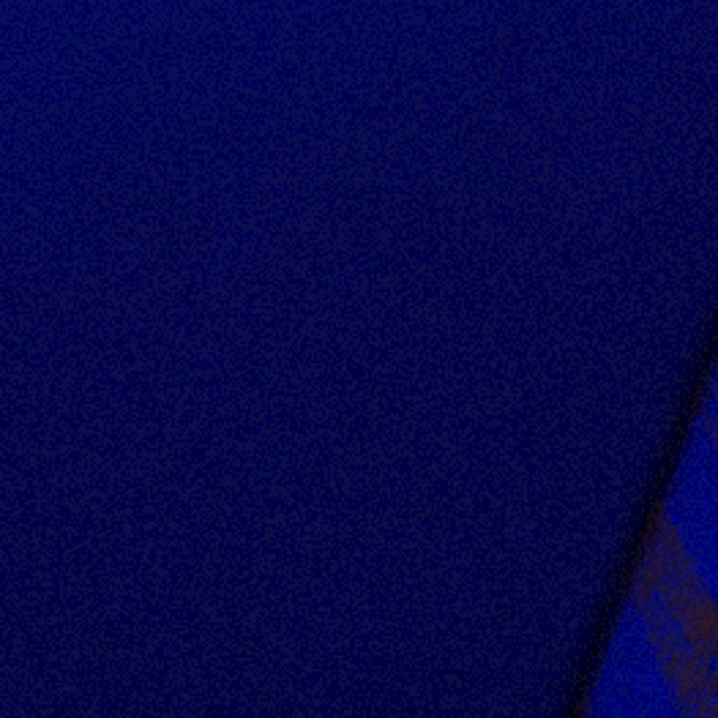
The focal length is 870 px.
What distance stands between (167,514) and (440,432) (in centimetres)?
45

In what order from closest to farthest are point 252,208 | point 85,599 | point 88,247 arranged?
point 85,599
point 252,208
point 88,247

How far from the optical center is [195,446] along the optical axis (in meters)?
1.47

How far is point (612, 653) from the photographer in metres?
1.10

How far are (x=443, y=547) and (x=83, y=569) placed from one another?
0.58 m

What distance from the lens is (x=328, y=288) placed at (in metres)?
1.53

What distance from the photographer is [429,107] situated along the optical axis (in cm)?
165

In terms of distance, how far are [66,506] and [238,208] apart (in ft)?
2.07

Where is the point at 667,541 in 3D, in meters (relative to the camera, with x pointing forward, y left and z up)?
(1.13, -0.37, -0.21)

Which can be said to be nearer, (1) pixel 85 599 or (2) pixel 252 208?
(1) pixel 85 599

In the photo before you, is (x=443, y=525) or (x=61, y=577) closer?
(x=443, y=525)

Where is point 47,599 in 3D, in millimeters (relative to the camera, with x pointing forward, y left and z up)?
(1427, 494, -365)

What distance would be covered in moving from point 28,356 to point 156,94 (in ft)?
2.30

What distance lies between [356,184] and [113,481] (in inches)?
26.9

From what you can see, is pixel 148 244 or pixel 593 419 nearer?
pixel 593 419

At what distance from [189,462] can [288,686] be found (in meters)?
0.38

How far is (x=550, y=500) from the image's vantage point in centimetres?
123

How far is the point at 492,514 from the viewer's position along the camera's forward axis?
125cm

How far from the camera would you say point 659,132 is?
1445mm

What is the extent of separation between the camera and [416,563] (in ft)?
4.11

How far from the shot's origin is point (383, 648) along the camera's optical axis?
122 centimetres

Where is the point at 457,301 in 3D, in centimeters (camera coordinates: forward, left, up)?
(143, -15, 10)

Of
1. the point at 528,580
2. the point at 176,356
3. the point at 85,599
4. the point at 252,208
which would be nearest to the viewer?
the point at 528,580
